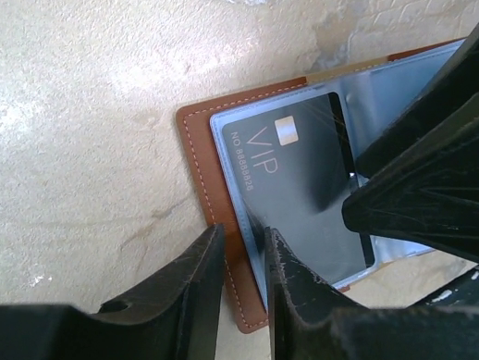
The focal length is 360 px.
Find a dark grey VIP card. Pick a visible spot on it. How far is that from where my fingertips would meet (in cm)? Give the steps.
Where the fingertips would meet: at (243, 234), depth ≈ 14.8 cm
Dark grey VIP card: at (288, 151), depth ≈ 15.4 cm
Forward = object depth - fingertip depth = 15.4 - 14.8 = 0.6 cm
Right of the fingertips ≈ 1.9 cm
Down from the fingertips ≈ -3.5 cm
Distance = √(forward² + right² + down²) = √(0.6² + 1.9² + (-3.5)²) = 4.0 cm
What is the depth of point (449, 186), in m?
0.111
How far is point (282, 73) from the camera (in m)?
0.156
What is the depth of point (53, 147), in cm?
13.1
